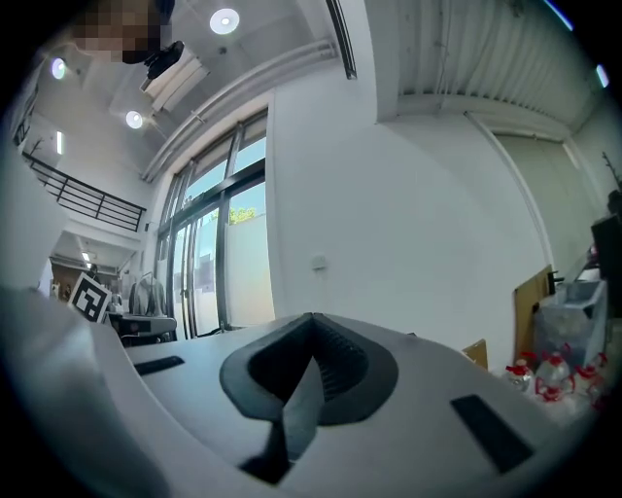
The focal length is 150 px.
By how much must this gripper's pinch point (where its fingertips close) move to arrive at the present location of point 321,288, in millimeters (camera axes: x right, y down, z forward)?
(51, 235, 826)

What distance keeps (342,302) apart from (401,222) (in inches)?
24.91

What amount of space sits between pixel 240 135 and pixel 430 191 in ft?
10.531

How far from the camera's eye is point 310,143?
1.232m

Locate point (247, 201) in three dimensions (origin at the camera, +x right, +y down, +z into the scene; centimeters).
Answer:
(-86.2, -54.7, 174.2)

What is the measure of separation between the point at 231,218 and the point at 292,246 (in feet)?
4.063

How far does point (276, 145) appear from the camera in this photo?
1386 millimetres

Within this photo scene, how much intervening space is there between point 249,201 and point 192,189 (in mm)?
1915

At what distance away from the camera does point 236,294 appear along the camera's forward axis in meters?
1.513

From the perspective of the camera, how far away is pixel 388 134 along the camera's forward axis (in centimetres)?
100.4

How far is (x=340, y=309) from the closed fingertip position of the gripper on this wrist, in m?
0.856

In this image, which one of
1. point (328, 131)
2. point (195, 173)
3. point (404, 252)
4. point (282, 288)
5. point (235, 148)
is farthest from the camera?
point (195, 173)

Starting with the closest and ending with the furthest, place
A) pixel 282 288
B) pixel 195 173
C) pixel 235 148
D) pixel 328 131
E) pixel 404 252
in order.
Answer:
1. pixel 404 252
2. pixel 282 288
3. pixel 328 131
4. pixel 235 148
5. pixel 195 173

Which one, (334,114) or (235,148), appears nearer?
(334,114)

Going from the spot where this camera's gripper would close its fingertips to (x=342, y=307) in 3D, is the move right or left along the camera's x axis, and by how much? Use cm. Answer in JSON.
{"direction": "right", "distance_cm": 18.3}

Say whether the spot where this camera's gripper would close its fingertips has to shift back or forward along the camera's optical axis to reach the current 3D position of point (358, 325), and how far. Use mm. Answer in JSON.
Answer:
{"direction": "back", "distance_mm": 20}

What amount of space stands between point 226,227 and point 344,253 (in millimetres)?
1632

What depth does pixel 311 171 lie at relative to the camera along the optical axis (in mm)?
1151

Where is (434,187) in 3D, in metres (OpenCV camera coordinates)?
(0.842, -0.400, 0.814)

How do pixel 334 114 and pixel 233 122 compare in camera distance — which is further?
pixel 233 122

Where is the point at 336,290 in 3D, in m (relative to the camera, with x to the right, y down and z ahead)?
(0.141, 0.292, 0.899)

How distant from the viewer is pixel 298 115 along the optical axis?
1413 mm

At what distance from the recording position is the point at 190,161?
2797 mm

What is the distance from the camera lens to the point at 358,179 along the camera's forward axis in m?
1.005

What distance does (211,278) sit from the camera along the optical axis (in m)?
1.702

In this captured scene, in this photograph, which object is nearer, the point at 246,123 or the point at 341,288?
the point at 341,288

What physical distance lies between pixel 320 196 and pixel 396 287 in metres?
0.809
